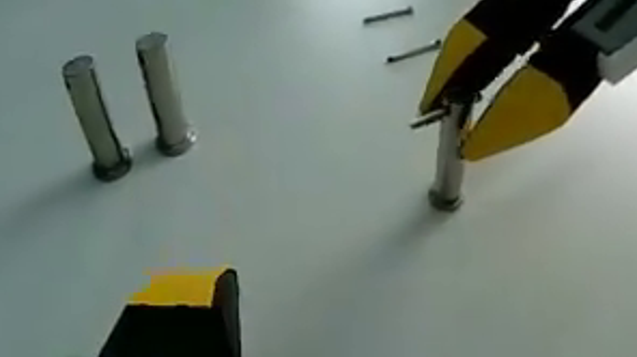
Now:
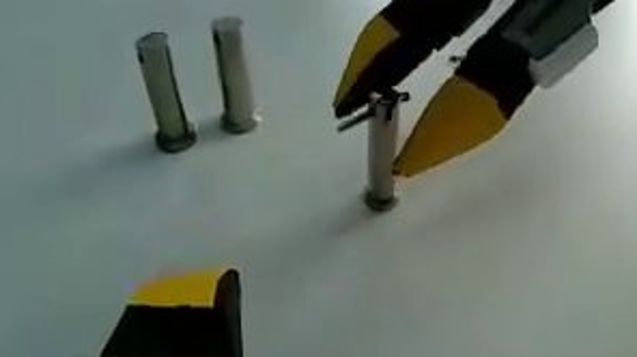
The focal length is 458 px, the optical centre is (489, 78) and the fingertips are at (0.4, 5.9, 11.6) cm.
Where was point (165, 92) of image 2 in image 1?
[95, 118]
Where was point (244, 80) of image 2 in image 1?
[173, 99]
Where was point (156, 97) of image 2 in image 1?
[87, 125]
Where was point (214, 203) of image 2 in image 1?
[153, 229]
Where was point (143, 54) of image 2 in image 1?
[69, 81]
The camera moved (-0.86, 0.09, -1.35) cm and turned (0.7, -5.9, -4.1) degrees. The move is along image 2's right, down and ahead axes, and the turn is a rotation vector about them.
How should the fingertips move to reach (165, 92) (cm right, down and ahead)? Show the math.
In image 1: (95, 118)
Lens distortion: too large to triangulate
Depth ≈ 19.8 cm
Right of the camera ≈ -17.2 cm
Down from the camera ≈ 0.7 cm
Offset = (right, down, depth) - fingertips = (-17.2, 0.7, 19.8) - (0.4, 5.9, 11.6) = (-17.6, -5.2, 8.2) cm
Between the fingers? no
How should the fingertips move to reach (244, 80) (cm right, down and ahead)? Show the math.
In image 1: (173, 99)
Lens distortion: too large to triangulate
Depth ≈ 22.8 cm
Right of the camera ≈ -13.6 cm
Down from the camera ≈ 0.1 cm
Offset = (right, down, depth) - fingertips = (-13.6, 0.1, 22.8) - (0.4, 5.9, 11.6) = (-14.0, -5.8, 11.2) cm
Between the fingers? no
